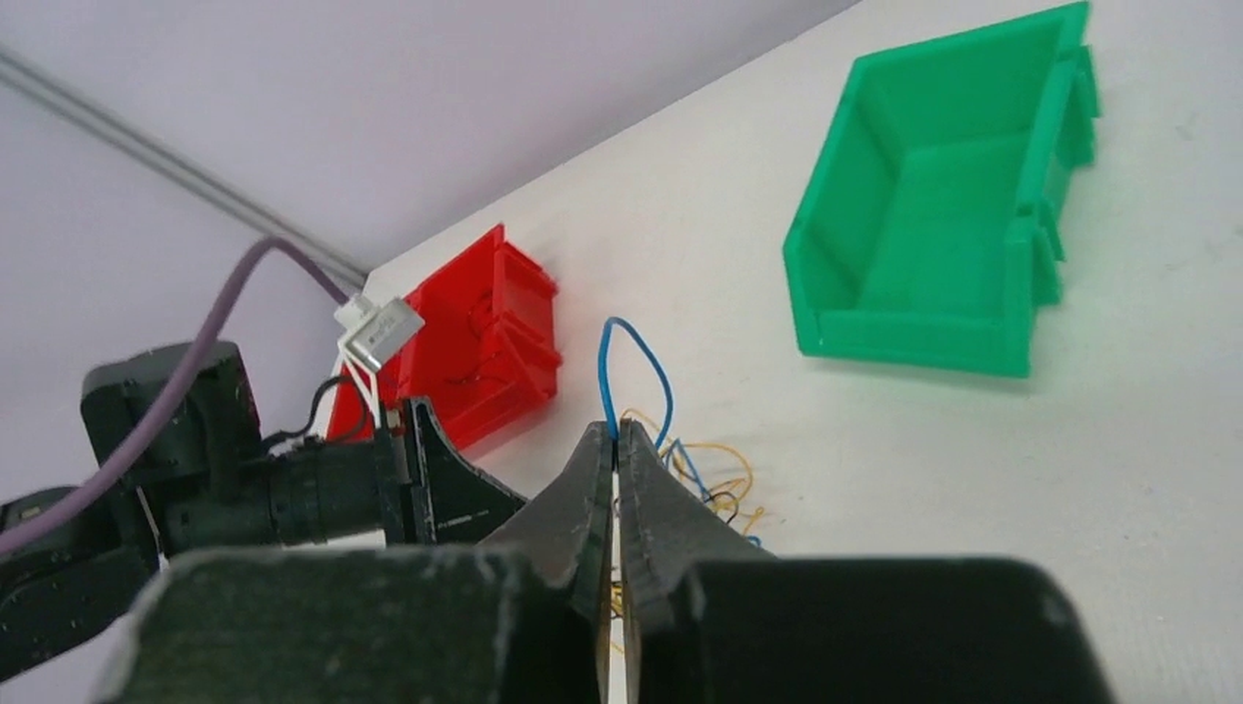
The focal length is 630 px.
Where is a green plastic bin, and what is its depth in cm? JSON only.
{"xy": [921, 241], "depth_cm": 38.9}
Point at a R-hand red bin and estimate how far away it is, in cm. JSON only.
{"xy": [477, 363], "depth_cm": 63.0}
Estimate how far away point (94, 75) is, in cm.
72.9
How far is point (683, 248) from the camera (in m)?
0.53
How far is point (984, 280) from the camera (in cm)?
35.1
